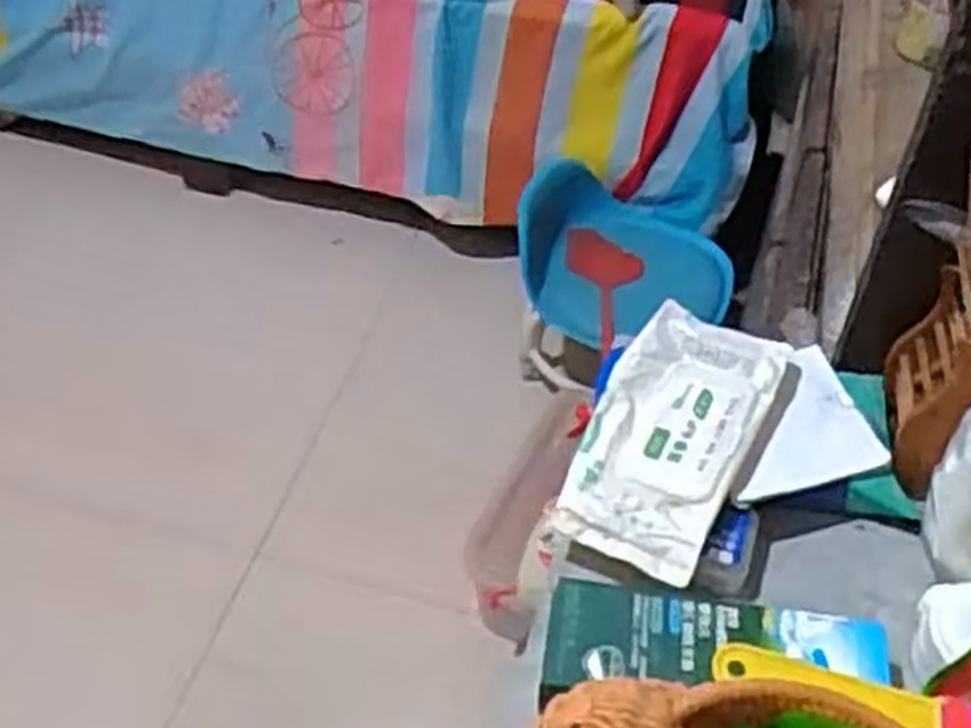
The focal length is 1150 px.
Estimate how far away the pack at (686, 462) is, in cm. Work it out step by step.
Edge pixels: (724, 327), (619, 561)
Actual span: about 16.2 cm
Span in pixels = sqrt((724 - 619)^2 + (561 - 327)^2) = 256 px
Distance = focal length * actual span / span in pixels = 1150 * 16.2 / 256 = 72.8 cm
